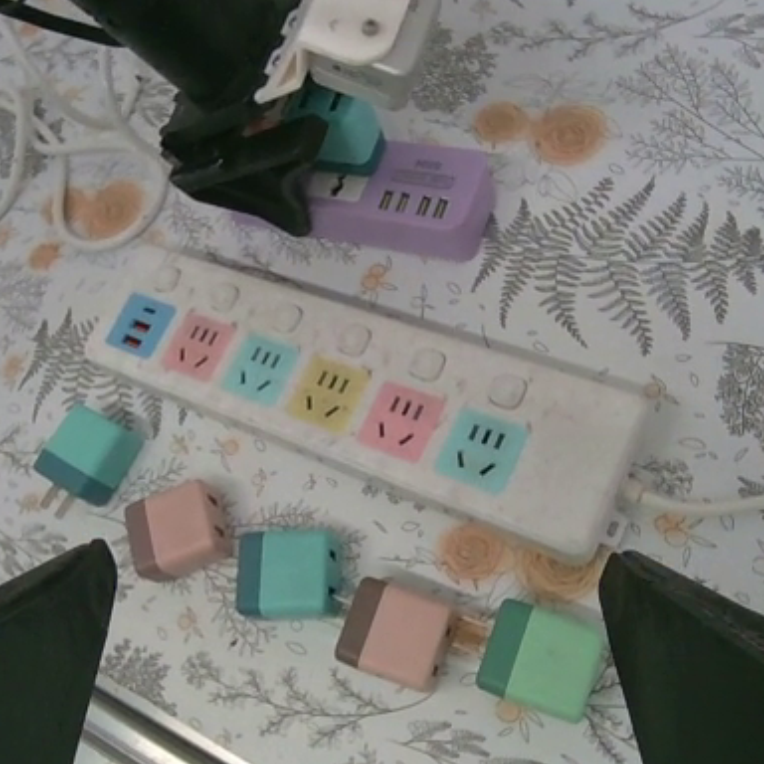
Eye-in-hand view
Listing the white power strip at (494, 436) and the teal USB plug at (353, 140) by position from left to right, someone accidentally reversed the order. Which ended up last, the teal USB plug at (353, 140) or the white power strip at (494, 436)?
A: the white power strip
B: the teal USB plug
B
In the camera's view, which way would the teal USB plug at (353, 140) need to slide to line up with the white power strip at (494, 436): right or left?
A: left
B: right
B
